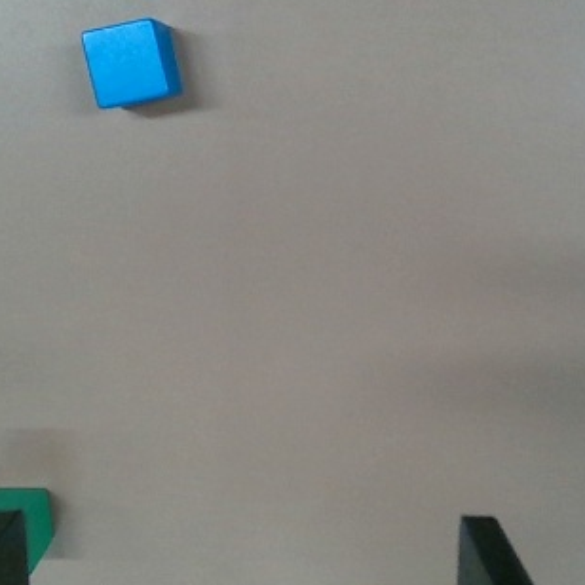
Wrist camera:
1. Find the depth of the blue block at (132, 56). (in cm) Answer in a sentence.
Relative to the camera, the blue block at (132, 56) sits at a depth of 46.9 centimeters.
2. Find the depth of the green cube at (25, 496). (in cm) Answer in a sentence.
Relative to the camera, the green cube at (25, 496) sits at a depth of 59.3 centimeters.
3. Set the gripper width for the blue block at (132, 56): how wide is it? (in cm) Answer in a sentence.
Width-wise, the blue block at (132, 56) comes in at 5.8 centimeters.
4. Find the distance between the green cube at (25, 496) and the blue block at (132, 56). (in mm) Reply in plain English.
Straight-line distance, the green cube at (25, 496) to the blue block at (132, 56): 363 millimeters.
